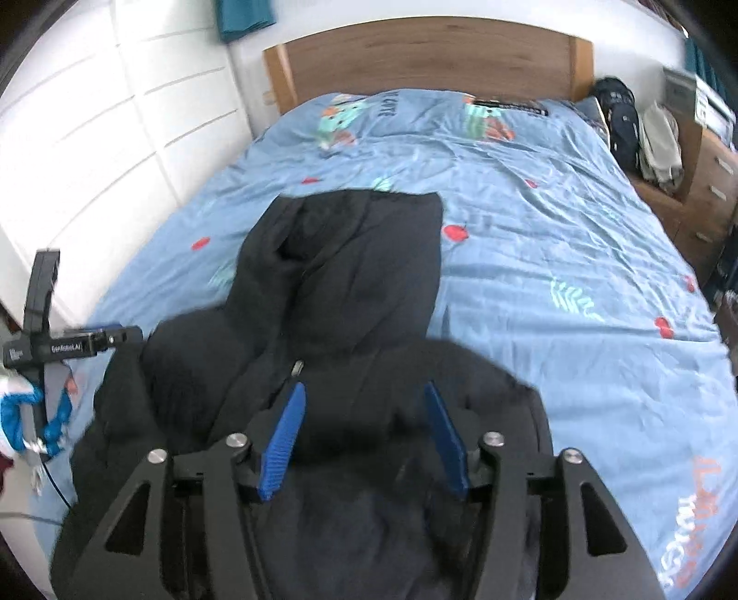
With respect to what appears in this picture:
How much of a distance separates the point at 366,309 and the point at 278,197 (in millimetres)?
260

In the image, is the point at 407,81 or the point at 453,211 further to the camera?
the point at 407,81

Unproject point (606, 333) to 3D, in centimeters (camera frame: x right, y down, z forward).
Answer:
(30.2, 2.9, 26.0)

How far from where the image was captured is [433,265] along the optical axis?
295 millimetres

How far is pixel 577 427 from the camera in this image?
0.674 feet

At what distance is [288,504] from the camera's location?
0.15 meters

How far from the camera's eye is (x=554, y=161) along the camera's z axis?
58.9cm

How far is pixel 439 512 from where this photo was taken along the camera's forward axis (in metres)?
0.14

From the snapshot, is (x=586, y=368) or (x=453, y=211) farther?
(x=453, y=211)

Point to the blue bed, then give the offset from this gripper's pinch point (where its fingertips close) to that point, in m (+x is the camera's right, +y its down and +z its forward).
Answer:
(554,240), offset (0.308, -0.150, 0.251)

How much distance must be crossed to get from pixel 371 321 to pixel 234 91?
1.73m

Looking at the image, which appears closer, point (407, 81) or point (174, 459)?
point (174, 459)

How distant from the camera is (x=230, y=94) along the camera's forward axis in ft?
3.76

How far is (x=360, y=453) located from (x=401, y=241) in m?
0.20

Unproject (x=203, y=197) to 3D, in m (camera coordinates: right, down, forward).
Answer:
(-0.524, -0.368, 0.772)

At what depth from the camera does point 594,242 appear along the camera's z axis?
0.37 m

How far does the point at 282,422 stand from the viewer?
8.7 centimetres

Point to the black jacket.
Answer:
(342, 286)

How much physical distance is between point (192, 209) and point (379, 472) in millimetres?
885

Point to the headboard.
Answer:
(425, 56)
